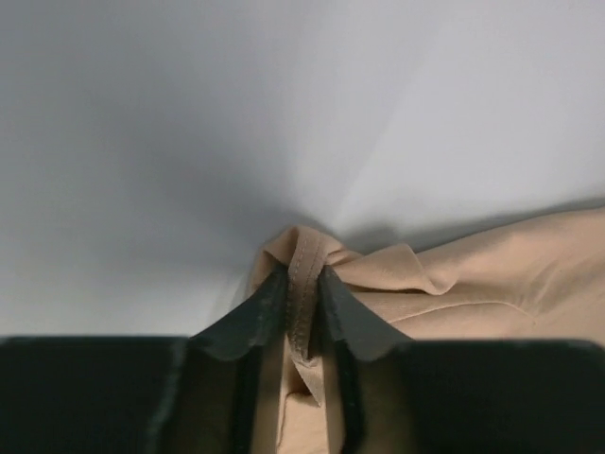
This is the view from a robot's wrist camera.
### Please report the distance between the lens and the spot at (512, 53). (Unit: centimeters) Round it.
Roughly 14 cm.

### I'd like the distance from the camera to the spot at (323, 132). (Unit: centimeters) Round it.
Somewhere near 13 cm.

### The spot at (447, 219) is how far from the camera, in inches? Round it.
About 7 in.

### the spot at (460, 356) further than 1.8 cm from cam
Yes.

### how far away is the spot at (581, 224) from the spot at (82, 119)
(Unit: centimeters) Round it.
About 22 cm apart.

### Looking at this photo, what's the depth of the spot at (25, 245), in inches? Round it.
That's 4 in.

